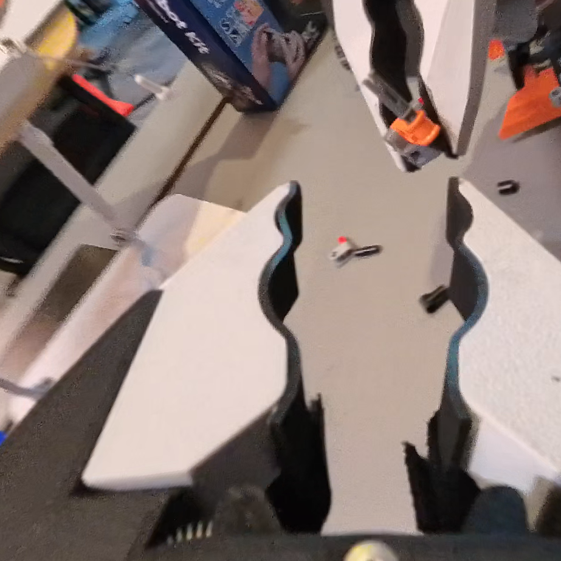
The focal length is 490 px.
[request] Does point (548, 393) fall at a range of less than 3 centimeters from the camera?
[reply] nope
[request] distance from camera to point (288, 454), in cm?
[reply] 7.9 centimeters
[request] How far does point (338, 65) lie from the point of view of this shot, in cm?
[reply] 43.5 centimeters
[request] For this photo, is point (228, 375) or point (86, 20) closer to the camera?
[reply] point (228, 375)
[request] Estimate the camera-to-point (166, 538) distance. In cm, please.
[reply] 6.5 centimeters
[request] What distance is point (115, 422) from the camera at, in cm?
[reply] 7.7 centimeters
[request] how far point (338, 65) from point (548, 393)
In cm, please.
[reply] 42.8 centimeters
